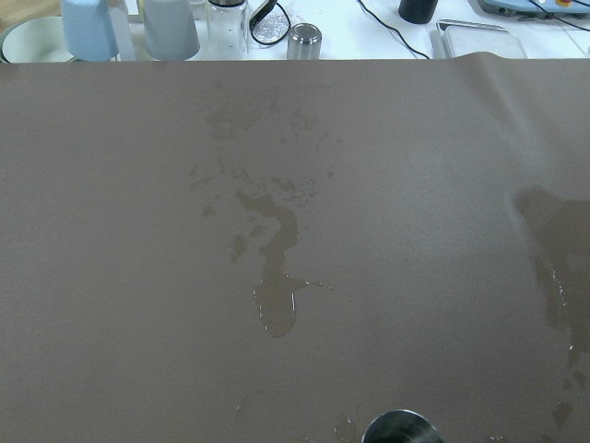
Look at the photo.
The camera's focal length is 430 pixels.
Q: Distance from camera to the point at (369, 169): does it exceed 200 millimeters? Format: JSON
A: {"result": true}
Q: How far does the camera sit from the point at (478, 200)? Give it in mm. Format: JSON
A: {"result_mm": 477}
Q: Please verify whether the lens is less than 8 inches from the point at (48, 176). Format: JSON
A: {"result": false}
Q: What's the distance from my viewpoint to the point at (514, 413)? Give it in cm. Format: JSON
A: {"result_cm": 35.1}
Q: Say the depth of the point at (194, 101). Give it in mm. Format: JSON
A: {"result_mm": 520}
